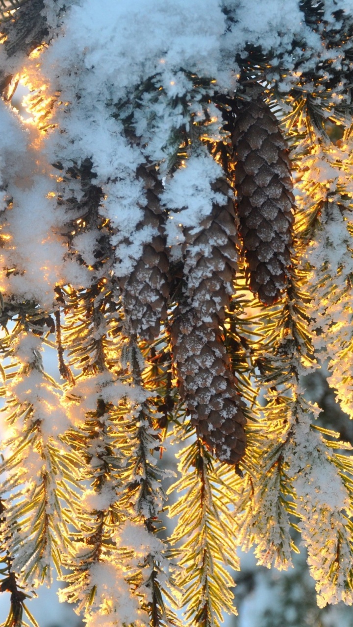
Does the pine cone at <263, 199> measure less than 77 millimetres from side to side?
Yes.
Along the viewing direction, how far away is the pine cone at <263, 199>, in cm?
36.9 centimetres.
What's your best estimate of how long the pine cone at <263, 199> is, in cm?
12.0 centimetres.
